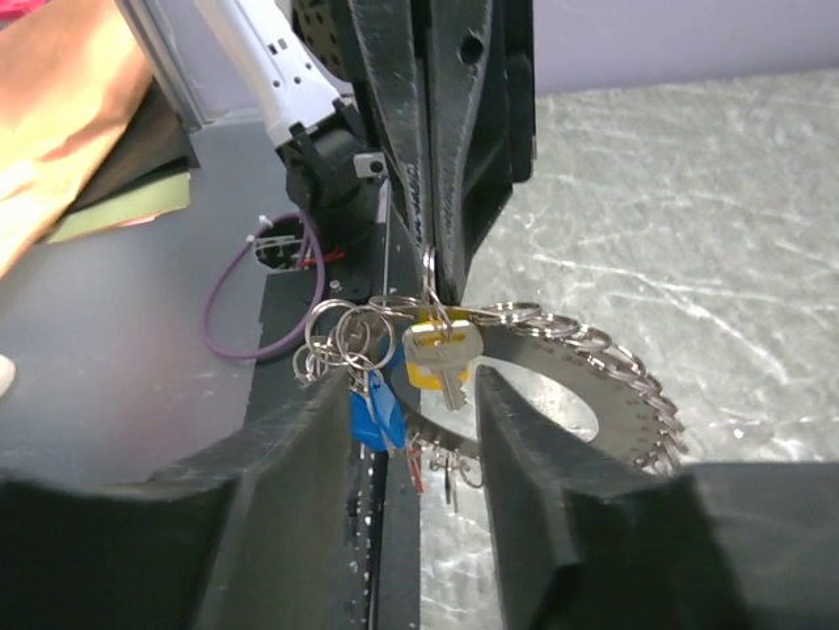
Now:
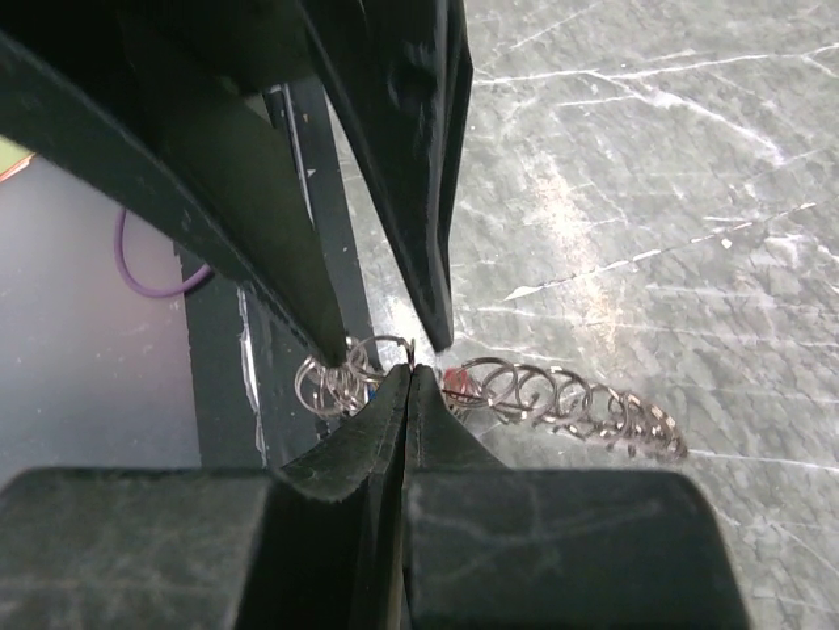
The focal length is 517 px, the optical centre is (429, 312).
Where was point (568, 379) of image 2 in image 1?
hidden
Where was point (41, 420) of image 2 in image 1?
[79, 432]
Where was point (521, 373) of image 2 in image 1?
hidden
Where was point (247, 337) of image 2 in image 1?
hidden
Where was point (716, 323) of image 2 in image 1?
hidden
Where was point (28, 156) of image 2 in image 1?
[153, 213]
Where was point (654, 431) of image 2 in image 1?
hidden
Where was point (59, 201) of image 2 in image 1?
[168, 254]
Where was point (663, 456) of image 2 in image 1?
hidden
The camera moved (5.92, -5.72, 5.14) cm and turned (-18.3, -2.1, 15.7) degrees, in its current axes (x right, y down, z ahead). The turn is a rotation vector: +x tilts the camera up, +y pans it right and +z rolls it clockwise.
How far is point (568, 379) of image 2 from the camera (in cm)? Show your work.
Same point in image 1: hidden, so can't triangulate
Depth ~ 34.5 cm
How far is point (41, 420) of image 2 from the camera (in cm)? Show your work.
Same point in image 1: (79, 432)
Lens distortion: small
With the camera's turn undone = (79, 432) rotated by (18.3, 2.1, -15.7) degrees = (142, 347)
Shift in x = 142 - 41 = 101 px
Pixels from centre = 142 - 429 = -287 px
Depth = (focal length * move right - pixels from centre * move ahead) / shift = (517 * 5.92 - (-287) * 5.14) / 101 = (3060.64 - (-1475.18)) / 101 = 4535.82 / 101 = 44.9 cm
